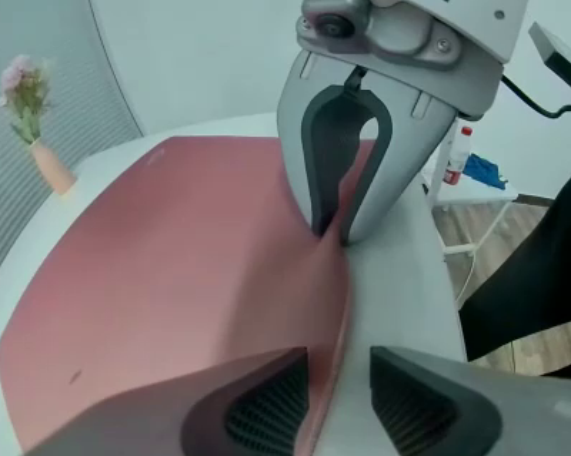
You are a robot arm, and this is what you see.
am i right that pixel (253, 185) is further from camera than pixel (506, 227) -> no
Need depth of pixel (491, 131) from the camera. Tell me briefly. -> Around 87.6 cm.
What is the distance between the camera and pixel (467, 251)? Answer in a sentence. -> Its depth is about 91.6 cm.
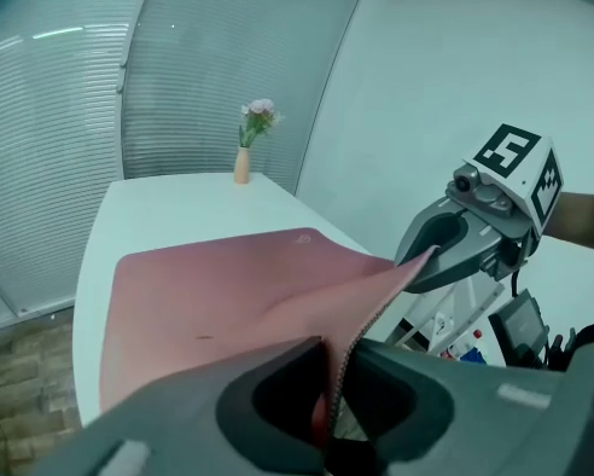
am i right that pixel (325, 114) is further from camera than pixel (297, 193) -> no
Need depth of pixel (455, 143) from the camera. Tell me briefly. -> Around 66.5 cm.
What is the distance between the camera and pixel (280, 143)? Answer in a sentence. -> Its depth is about 111.4 cm.
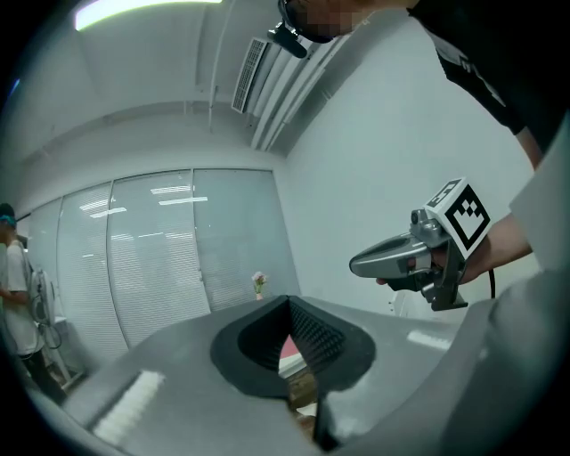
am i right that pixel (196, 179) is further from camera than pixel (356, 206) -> yes
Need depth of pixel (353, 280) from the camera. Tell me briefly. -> Around 111.8 cm.
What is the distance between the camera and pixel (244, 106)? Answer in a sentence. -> Its depth is about 124.3 cm.
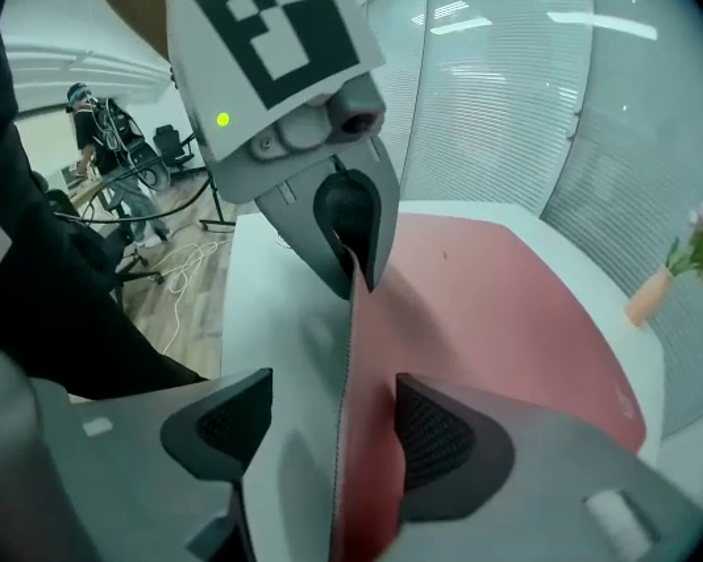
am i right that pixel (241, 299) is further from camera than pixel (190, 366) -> no
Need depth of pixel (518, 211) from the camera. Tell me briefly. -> Around 45.0 cm.
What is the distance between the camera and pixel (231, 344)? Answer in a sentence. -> Its depth is about 14.3 cm.
